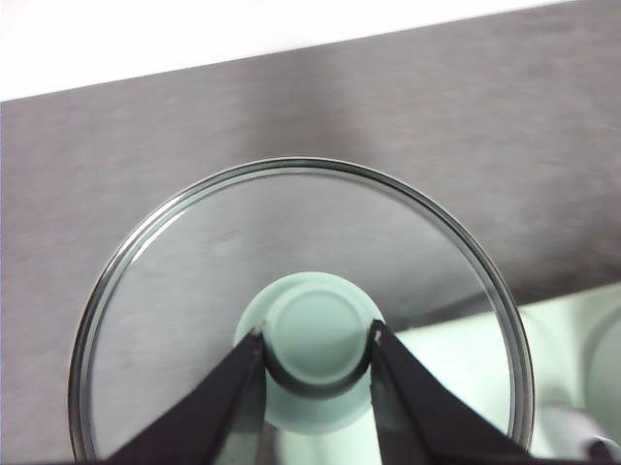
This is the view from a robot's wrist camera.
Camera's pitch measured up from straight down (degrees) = 20
